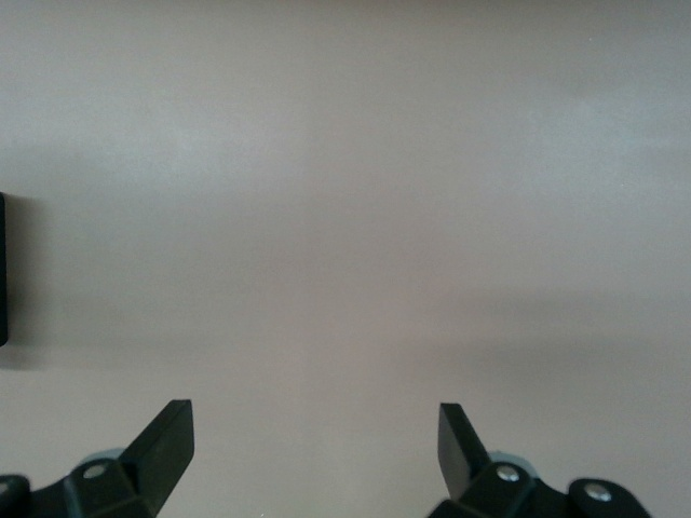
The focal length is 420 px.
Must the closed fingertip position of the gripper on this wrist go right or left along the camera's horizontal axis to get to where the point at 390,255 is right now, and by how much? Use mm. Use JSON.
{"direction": "right", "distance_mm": 68}

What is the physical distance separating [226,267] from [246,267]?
0.029 metres

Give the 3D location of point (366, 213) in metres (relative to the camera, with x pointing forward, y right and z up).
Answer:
(0.567, 0.025, 0.064)

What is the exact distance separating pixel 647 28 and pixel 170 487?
0.699 meters

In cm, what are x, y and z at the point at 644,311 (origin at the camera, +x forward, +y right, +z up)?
(57.4, 41.0, -7.0)

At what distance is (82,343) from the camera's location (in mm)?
596

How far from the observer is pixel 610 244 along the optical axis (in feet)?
1.852

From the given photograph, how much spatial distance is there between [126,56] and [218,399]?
0.487m

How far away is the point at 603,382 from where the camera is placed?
23.12 inches

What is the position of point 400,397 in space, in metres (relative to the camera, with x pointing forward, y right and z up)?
(0.596, 0.074, -0.196)

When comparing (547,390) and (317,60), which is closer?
(317,60)

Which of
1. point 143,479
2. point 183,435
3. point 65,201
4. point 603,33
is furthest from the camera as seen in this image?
point 65,201

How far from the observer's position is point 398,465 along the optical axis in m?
0.608

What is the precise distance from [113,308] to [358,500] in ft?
1.488

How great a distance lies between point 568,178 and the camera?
55.5 centimetres

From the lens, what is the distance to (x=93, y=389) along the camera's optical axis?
604 millimetres

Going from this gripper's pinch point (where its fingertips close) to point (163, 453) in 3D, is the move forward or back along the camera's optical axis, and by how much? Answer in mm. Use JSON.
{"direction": "back", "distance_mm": 39}

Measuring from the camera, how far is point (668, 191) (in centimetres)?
55.4

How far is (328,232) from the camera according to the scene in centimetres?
57.1

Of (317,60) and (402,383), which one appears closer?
(317,60)

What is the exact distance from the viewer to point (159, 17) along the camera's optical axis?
542mm

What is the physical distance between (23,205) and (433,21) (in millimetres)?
609

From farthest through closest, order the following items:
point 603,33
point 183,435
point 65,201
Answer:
point 65,201, point 603,33, point 183,435

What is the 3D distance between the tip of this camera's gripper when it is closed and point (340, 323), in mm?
422

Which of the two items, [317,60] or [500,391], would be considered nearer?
[317,60]

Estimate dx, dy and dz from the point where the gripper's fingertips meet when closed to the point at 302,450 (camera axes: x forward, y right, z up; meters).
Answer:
(0.445, -0.056, -0.218)

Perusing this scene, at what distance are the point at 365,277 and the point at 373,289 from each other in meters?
0.020
